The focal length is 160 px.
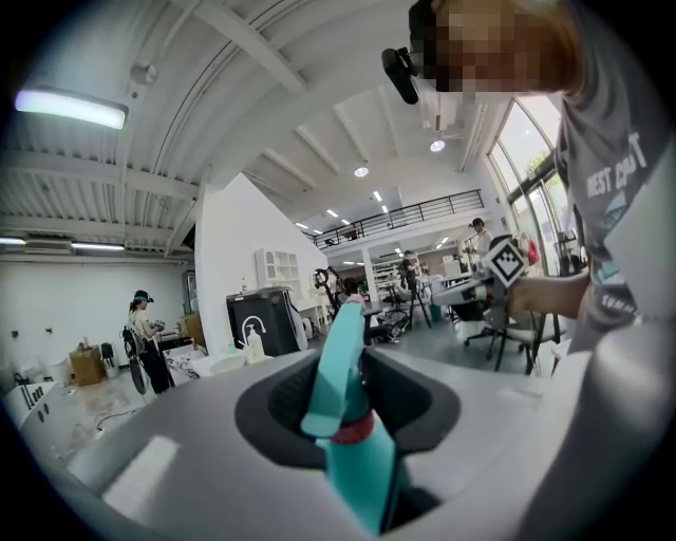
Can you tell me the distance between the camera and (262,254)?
2961mm

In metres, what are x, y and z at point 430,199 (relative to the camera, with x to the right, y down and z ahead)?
(3.775, -3.019, 5.984)

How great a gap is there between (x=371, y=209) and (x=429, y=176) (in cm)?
340.3

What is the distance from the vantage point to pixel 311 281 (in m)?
4.550

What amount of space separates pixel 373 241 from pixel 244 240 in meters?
5.181

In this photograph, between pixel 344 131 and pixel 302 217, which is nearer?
pixel 344 131

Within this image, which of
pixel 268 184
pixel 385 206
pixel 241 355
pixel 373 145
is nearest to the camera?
pixel 241 355

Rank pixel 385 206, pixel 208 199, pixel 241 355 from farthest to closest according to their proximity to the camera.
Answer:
pixel 385 206
pixel 208 199
pixel 241 355

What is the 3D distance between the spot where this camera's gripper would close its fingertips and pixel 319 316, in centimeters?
433.3

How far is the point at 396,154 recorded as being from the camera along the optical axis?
20.006 feet

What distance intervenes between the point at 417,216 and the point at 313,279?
16.581 feet

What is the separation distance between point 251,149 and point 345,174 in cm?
710.3

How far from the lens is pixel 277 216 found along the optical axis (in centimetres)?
381.5

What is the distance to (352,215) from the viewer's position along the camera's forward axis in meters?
8.722

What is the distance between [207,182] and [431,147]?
6499 mm

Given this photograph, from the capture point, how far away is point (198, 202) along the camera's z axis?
1.480m

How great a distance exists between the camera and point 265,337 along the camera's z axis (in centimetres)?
149.2

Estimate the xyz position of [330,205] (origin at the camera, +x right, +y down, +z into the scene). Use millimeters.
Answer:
(-592, -3266, 7749)

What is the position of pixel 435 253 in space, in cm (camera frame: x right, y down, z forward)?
(490.1, -87.9, 763.1)

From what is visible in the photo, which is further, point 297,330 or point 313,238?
point 313,238

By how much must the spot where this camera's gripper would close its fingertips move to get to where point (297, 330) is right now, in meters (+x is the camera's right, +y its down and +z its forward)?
(-0.543, 0.675, 1.710)

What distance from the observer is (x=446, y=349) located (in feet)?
5.259

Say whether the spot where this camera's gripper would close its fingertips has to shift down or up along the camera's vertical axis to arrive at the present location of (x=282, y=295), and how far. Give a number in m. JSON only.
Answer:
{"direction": "down", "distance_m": 0.238}

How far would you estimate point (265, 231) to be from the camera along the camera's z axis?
336.3cm

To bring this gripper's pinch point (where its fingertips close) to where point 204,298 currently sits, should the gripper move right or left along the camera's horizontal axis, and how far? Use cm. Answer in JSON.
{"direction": "left", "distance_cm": 143.6}

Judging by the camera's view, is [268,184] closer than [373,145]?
No

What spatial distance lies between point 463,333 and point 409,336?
0.800 metres
